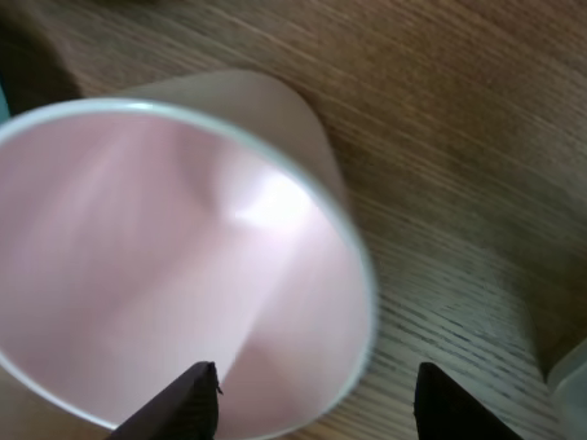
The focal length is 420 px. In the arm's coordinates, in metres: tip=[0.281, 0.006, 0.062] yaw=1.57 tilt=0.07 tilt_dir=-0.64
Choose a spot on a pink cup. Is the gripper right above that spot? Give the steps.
Pink cup: at (155, 253)
Going straight down, the gripper lands at: (315, 382)
Offset right in the image: about -0.053 m
Offset up in the image: about 0.005 m
Image right, in the arm's axes = (cos(yaw), sin(yaw)) = (cos(1.57), sin(1.57)) = (0.001, 1.000)
Image up, in the arm's axes = (-sin(yaw), cos(yaw)) = (-1.000, 0.001)
Move = offset right * image right + offset up * image up = -0.053 * (0.001, 1.000) + 0.005 * (-1.000, 0.001) = (-0.005, -0.053) m
New position = tip + move = (0.281, 0.006) + (-0.005, -0.053) = (0.276, -0.047) m
Length of the move = sqrt((-0.005)^2 + (-0.053)^2) = 0.053 m
Lined up (within 0.02 m)? 0.053 >= 0.02, so no
